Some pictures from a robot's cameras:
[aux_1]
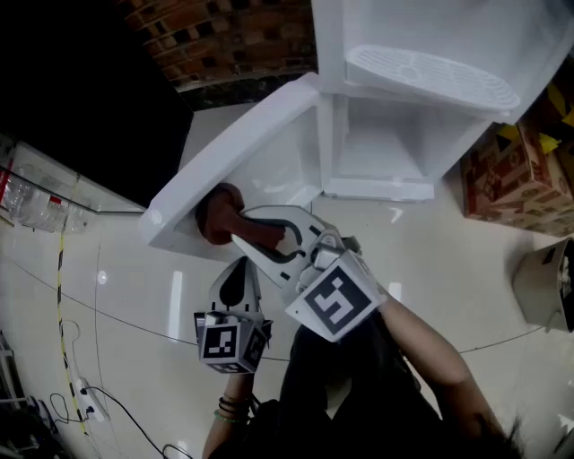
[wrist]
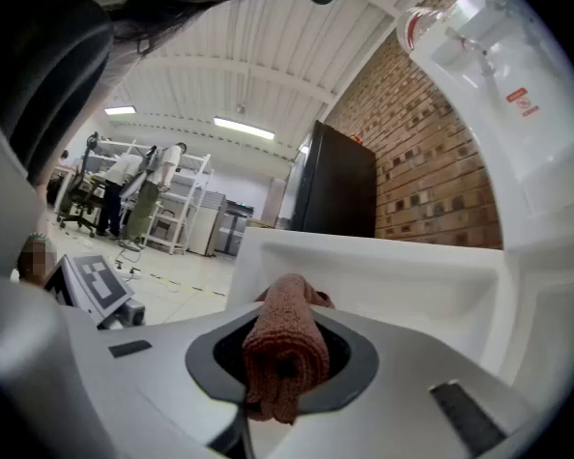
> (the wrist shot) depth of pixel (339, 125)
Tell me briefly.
Estimated at 1.443 meters.
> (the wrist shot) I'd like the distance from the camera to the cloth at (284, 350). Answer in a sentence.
That's 0.051 meters.
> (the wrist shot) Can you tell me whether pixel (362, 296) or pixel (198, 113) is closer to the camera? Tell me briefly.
pixel (362, 296)
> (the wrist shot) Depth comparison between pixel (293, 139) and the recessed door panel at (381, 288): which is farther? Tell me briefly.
pixel (293, 139)
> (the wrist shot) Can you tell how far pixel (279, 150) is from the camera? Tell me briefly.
Depth: 3.503 meters.
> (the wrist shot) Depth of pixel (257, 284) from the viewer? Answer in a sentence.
I'd say 0.160 meters.
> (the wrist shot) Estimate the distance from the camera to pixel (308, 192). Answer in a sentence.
It's roughly 0.553 meters from the lens.
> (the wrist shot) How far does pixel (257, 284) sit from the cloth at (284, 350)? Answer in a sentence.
That's roughly 0.115 meters.
